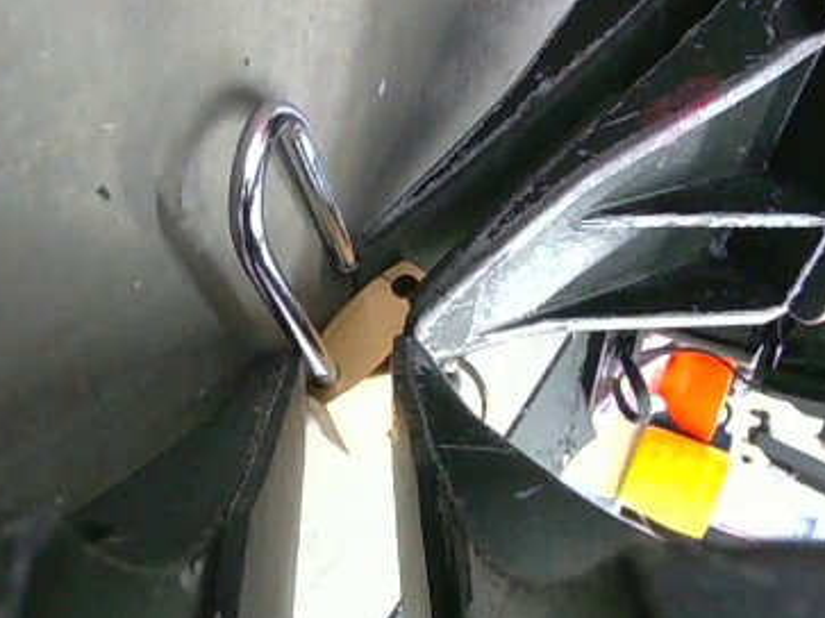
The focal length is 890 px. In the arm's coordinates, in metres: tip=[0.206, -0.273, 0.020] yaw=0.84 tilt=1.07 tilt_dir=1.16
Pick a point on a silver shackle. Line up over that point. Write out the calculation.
Silver shackle: pixel (282, 230)
Where the gripper would land: (344, 363)
Error right in the image ≈ -0.002 m
Error up in the image ≈ 0.025 m
Image right, in the arm's axes = (cos(yaw), sin(yaw)) = (cos(0.84), sin(0.84)) = (0.667, 0.745)
Image up, in the arm's axes = (-sin(yaw), cos(yaw)) = (-0.745, 0.667)
Move = error right × image right + error up × image up = -0.002 × (0.667, 0.745) + 0.025 × (-0.745, 0.667) = (-0.020, 0.015) m
Goal = tip + move = (0.206, -0.273) + (-0.020, 0.015) = (0.186, -0.258) m
Distance to move = √((-0.020)² + 0.015²) = 0.025 m
Lined up already (within 0.02 m)? 0.025 ≥ 0.02, so no
